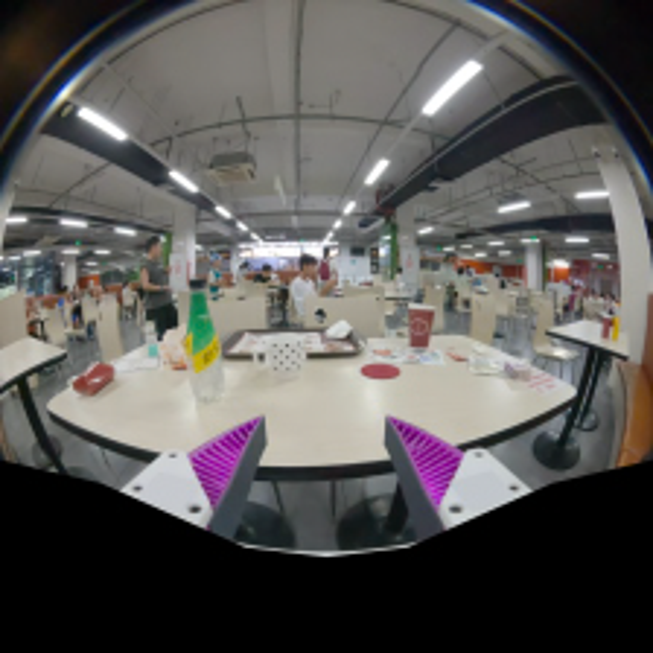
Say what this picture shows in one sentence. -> A gripper with two jaws is held in front of a pale table with a bottle, cups and a tray on it, in a large, busy dining hall.
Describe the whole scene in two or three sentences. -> A wide fisheye view looks across a large indoor eating area with rows of pale tables and chairs under long ceiling lights. On the nearest table there are a bottle, a spotted mug, a paper cup, a tray and some scattered wrappers. Several people are standing or sitting further back, and two gripper jaws reach in from the bottom.
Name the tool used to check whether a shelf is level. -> A spirit level
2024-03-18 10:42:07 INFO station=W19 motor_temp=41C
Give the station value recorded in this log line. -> The station value is W19.
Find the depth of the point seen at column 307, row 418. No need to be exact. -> 37 centimetres
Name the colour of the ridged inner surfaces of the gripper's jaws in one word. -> Purple
